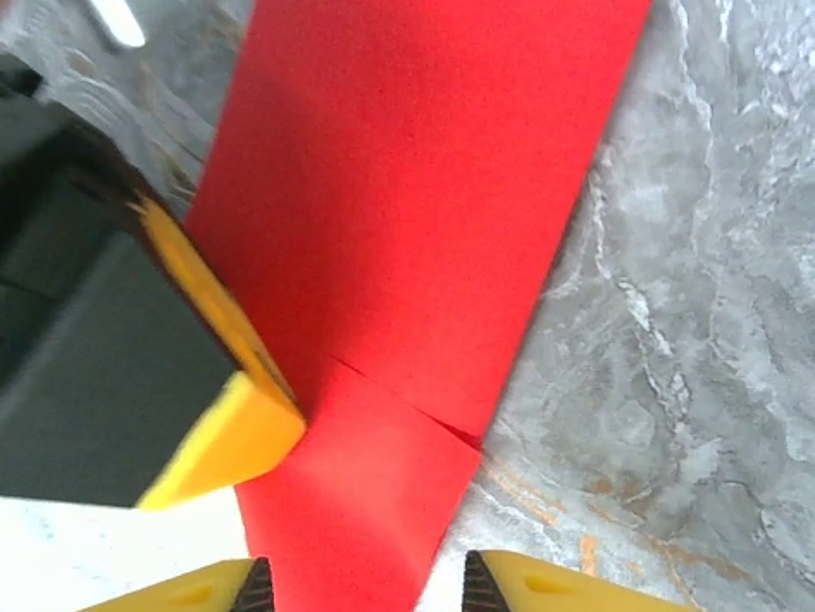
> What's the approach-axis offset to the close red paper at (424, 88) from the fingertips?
Counting only the direction the gripper points, the close red paper at (424, 88) is ahead of the jaw tips by 9.5 cm.
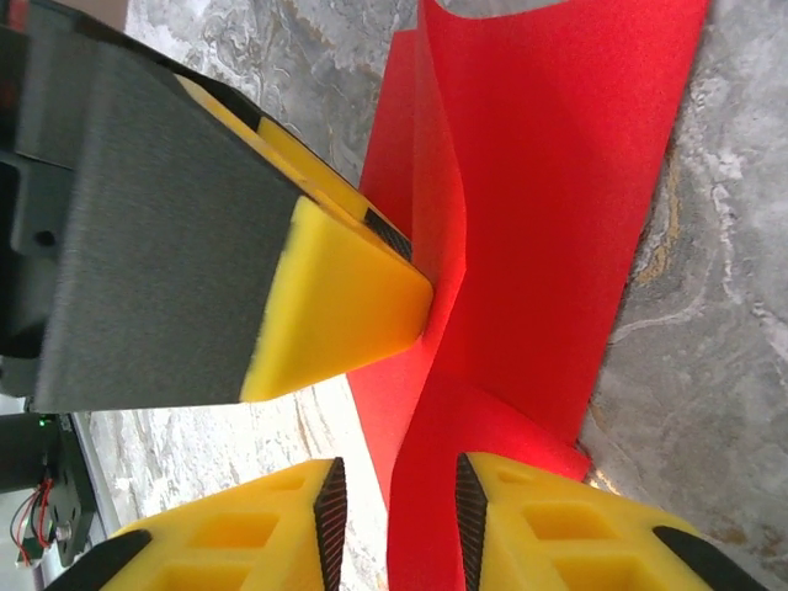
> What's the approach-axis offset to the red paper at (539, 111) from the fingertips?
Counting only the direction the gripper points, the red paper at (539, 111) is ahead of the jaw tips by 5.6 cm.
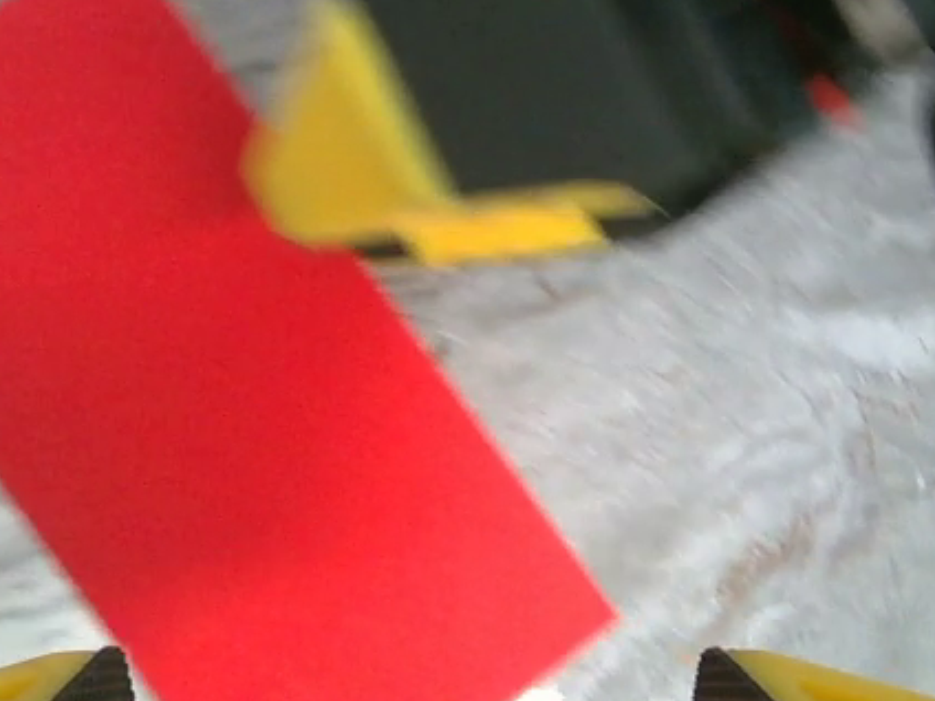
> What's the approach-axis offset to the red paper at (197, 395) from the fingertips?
Counting only the direction the gripper points, the red paper at (197, 395) is ahead of the jaw tips by 9.7 cm.
